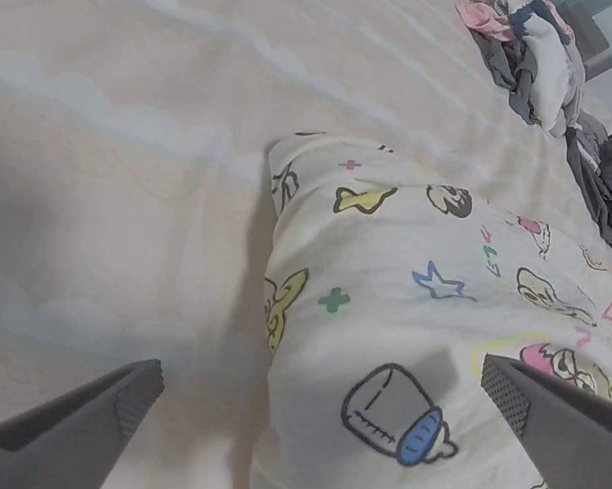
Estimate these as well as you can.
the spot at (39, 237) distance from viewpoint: 4 inches.
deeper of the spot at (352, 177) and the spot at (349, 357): The spot at (352, 177).
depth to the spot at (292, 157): 6 inches.
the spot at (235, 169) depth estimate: 6 inches.
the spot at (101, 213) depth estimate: 4 inches.
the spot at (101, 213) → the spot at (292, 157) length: 3 inches.
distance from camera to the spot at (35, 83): 4 inches.
